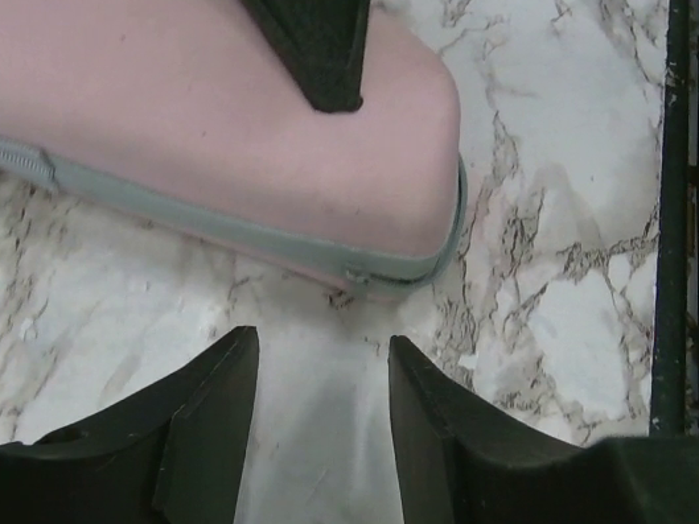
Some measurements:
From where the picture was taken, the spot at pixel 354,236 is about 0.151 m away.
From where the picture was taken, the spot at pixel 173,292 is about 0.175 m away.
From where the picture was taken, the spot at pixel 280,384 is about 0.169 m away.
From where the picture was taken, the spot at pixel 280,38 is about 0.144 m away.
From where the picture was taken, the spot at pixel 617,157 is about 0.239 m away.
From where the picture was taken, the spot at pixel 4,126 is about 0.138 m away.
